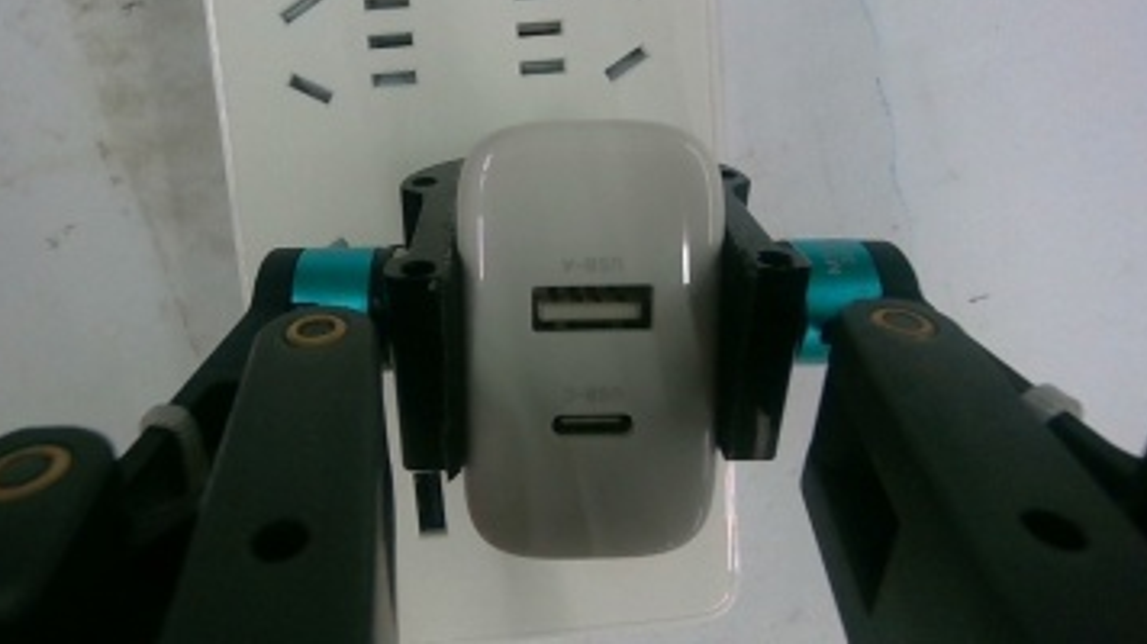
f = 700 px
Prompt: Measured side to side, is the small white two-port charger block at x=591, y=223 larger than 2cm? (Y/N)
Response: Y

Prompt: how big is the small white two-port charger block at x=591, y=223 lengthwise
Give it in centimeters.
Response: Approximately 5.9cm

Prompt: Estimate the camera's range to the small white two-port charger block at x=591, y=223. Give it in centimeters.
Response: Approximately 9.1cm

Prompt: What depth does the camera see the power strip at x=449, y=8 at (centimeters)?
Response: Approximately 11.1cm

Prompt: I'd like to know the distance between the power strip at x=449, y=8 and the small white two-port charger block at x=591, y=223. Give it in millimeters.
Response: Approximately 45mm

